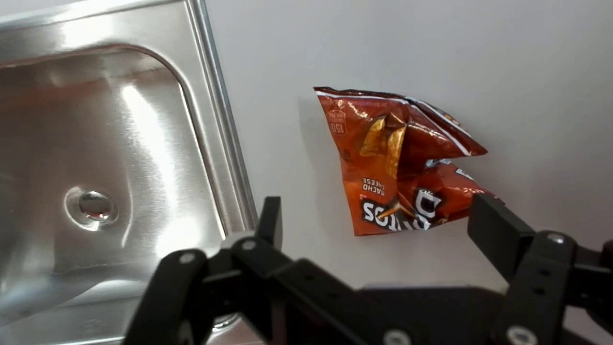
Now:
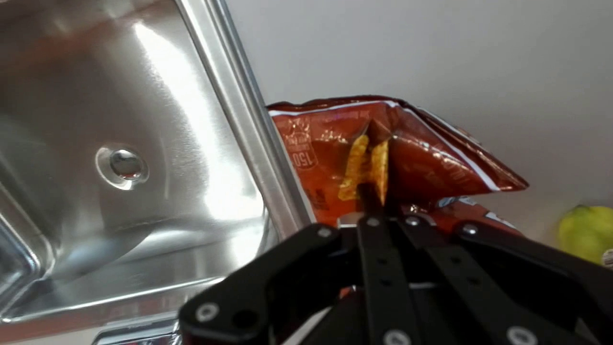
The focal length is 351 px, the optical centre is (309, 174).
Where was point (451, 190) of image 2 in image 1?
moved
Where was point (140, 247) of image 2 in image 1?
[94, 290]
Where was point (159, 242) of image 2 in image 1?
[115, 286]
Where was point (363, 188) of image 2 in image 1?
moved
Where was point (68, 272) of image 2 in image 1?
[7, 310]
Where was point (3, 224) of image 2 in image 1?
out of view
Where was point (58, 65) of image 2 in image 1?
[42, 109]
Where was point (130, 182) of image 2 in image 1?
[97, 223]
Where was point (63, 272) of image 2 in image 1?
[2, 310]
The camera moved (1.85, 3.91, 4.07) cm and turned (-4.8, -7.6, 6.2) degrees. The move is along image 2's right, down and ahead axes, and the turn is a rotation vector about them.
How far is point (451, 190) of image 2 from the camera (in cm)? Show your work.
Match in image 1: it moved, so can't triangulate
Depth by eye ≈ 14.5 cm
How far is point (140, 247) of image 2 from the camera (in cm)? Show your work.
Match in image 1: (94, 290)
Lens distortion: small
Without the rotation = (94, 290) rotated by (4.8, 7.6, -6.2) degrees = (168, 270)
Disparity in x = 168 − 140 = 28 px
Pixels from centre = 168 − 309 = -141 px
Depth = (focal length × move right − pixels from centre × move ahead) ÷ disparity = (351 × 1.85 − (-141) × 4.07) ÷ 28 = (649.35 − (-573.87)) ÷ 28 = 1223.22 ÷ 28 = 43.7 cm
